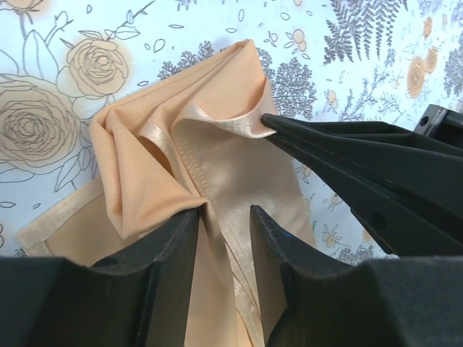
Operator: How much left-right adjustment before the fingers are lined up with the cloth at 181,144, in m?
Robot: 0.024 metres left
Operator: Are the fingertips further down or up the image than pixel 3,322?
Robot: up
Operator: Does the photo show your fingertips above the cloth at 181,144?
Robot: no
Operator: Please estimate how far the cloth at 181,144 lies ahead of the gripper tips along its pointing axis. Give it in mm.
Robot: roughly 33 millimetres
